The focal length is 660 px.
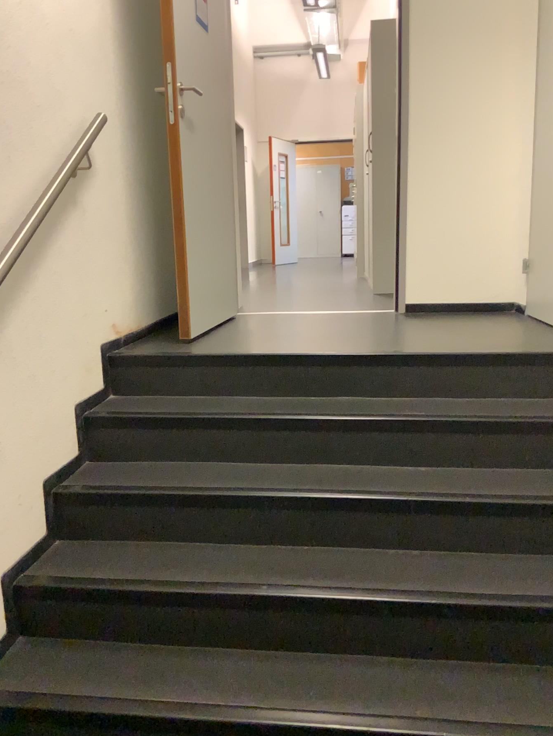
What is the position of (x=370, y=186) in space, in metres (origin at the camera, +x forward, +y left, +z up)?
(4.95, -0.71, 1.38)

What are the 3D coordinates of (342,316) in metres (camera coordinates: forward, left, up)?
(3.36, -0.34, 0.26)

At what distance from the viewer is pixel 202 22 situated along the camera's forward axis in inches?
113

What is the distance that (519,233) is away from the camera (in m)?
3.39

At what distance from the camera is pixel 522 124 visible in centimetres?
333

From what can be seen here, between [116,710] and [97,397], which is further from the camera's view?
[97,397]

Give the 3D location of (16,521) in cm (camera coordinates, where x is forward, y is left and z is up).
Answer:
(185, 73, -43)

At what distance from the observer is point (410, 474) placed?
2.08 meters

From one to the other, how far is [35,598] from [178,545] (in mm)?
425

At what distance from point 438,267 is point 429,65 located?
1.03 meters

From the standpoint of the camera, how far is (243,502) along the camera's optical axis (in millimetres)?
2052

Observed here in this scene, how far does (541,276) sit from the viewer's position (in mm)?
3142

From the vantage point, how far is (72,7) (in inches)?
87.5

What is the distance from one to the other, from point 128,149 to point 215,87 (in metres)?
0.49

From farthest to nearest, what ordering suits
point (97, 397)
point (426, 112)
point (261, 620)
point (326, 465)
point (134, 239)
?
point (426, 112)
point (134, 239)
point (97, 397)
point (326, 465)
point (261, 620)

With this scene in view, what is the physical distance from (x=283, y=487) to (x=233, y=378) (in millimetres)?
568

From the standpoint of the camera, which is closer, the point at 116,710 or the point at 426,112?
the point at 116,710

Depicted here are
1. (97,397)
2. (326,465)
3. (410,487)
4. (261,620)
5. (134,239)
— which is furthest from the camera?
(134,239)

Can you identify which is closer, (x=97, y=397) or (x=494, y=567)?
(x=494, y=567)

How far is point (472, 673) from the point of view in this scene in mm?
1686

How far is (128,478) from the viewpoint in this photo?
7.00 ft

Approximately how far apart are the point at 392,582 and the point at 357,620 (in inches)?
5.5

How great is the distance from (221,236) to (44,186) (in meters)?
1.14
